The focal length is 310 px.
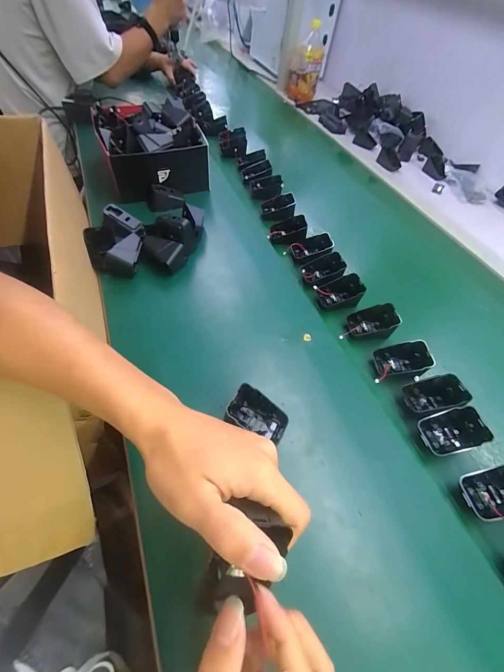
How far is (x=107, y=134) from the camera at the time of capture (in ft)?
1.907

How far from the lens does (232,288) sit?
19.51 inches

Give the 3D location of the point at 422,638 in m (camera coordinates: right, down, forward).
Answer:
(0.145, 0.259, 0.267)

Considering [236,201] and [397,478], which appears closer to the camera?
[397,478]

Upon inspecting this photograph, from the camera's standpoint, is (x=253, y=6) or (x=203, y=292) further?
(x=253, y=6)

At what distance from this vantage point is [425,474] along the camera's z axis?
356mm

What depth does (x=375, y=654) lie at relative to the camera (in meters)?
0.250

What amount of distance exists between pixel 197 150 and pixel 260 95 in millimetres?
827

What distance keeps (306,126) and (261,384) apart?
1.040 meters

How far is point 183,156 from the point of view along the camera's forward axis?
597 millimetres

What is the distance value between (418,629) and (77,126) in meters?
1.222

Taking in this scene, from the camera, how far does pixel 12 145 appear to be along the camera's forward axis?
0.507m

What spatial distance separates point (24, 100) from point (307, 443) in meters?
1.199

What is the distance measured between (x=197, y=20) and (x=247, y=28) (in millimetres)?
251

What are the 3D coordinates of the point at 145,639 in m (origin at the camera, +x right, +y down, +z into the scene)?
(-0.120, 0.341, 0.347)

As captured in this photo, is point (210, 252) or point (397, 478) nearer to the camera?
point (397, 478)

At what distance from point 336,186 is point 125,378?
0.984 meters

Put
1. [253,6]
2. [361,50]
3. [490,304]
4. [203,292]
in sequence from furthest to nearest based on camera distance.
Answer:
1. [253,6]
2. [361,50]
3. [490,304]
4. [203,292]

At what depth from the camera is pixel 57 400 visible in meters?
0.269

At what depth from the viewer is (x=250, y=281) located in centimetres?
50.6

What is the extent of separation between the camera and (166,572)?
15.72 inches

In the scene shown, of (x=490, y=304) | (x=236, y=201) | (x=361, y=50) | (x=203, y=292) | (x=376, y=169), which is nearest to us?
(x=203, y=292)

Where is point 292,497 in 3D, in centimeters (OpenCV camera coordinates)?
(2.5, 10.0, 19.3)
